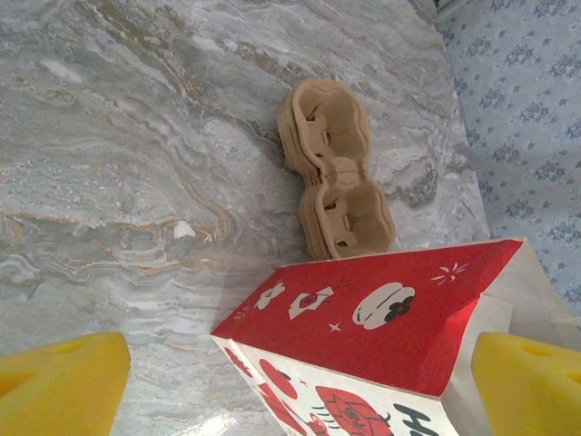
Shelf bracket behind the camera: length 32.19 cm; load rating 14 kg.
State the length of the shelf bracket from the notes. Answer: 32.19 cm
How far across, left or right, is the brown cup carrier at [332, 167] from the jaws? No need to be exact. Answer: 4cm right.
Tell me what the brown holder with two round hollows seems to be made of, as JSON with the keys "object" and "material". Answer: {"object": "brown two-hollow holder", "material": "molded paper pulp or cardboard"}
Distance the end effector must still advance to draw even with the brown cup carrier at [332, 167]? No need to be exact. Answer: Approx. 30cm.
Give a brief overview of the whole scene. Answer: A brown molded holder with two hollows sits on a grey, marble-look surface, next to a red and white printed paper item with festive drawings. Yellow gripper fingers show at the lower left and lower right. A floral-patterned surface is visible along the right side.
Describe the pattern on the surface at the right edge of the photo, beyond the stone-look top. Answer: It has a bluish-grey floral pattern on a pale background.
